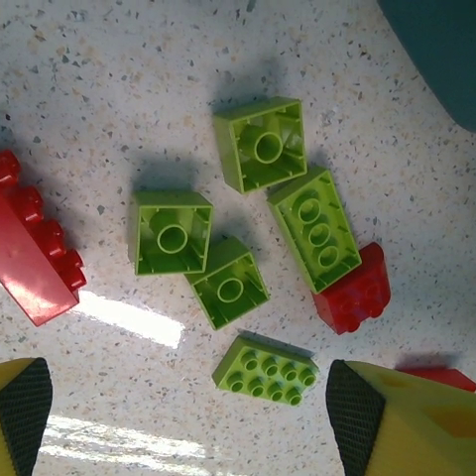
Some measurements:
need width of the green eight-stud brick at column 255, row 369
I need it in cm. Answer in JSON.
=> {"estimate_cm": 3.1}
Please report the distance between the lens and the green eight-stud brick at column 255, row 369. I need it in cm. Answer in JSON.
=> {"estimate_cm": 21.9}
